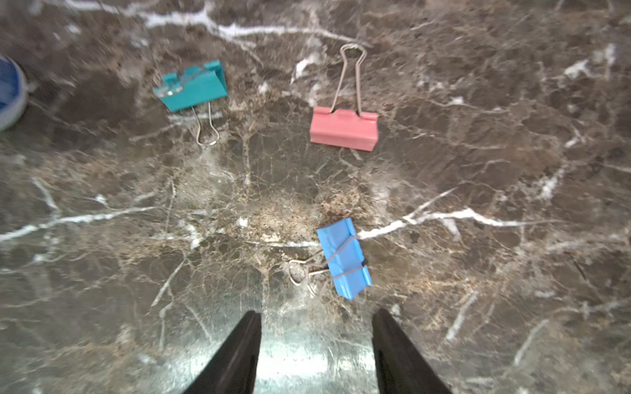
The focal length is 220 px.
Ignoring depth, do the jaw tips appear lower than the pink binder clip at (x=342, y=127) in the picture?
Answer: Yes.
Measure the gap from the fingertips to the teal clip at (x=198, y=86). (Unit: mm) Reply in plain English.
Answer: I estimate 178 mm.
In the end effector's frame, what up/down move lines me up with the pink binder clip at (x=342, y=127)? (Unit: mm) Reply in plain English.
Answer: Move the gripper 57 mm up.
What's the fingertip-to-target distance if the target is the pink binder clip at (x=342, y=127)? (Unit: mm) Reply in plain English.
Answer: 126 mm away.
